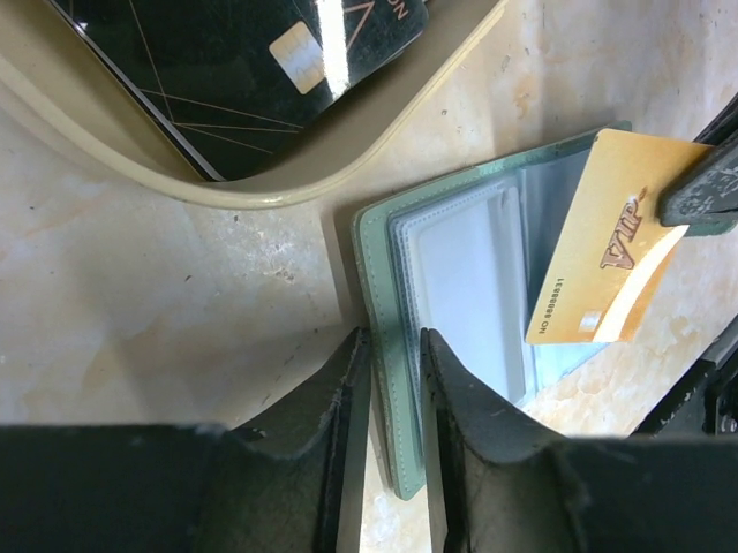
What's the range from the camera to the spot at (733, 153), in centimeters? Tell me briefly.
The estimated depth of the spot at (733, 153) from the camera is 15.8 cm.
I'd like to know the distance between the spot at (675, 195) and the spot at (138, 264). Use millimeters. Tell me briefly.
Measured in 3D, the distance from the spot at (675, 195) to the spot at (138, 264) is 169 mm.
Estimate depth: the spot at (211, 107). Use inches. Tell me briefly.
Relative to the camera, the spot at (211, 107) sits at a depth of 3.8 in.
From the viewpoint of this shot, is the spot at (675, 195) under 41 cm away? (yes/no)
yes
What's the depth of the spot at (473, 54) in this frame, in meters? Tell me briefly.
The z-distance from the camera to the spot at (473, 54) is 0.162 m.
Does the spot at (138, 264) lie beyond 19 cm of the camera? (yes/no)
no
